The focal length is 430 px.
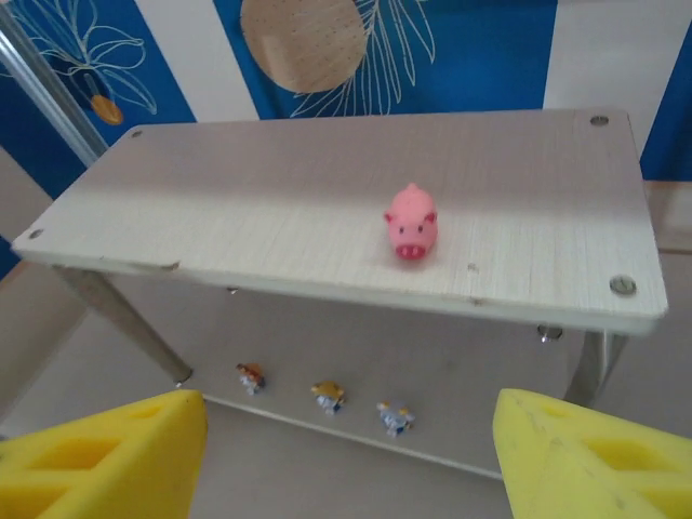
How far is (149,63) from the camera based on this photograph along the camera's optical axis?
2.178ft

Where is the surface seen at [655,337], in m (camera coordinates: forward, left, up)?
(0.548, -0.407, -0.102)

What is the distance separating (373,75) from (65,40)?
0.512 meters

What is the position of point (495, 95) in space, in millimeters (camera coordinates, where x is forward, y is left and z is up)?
(538, -193, 209)

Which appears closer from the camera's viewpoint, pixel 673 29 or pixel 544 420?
pixel 544 420

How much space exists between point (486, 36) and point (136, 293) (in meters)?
0.723

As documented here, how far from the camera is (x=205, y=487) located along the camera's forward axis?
0.545 metres

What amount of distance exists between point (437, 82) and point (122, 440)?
0.567m

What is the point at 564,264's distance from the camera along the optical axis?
24.2 centimetres

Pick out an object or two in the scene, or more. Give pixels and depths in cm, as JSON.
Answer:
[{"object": "shelf", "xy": [216, 227], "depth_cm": 33.4}]

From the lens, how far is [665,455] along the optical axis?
0.213 feet

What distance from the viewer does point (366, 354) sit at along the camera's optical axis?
552 mm

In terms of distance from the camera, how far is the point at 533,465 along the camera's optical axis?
0.076m

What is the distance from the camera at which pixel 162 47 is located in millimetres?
632

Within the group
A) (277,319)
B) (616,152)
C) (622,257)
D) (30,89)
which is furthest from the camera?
(30,89)

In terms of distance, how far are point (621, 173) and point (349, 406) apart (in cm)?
37.3

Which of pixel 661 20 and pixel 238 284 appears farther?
pixel 661 20

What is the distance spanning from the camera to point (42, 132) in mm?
766
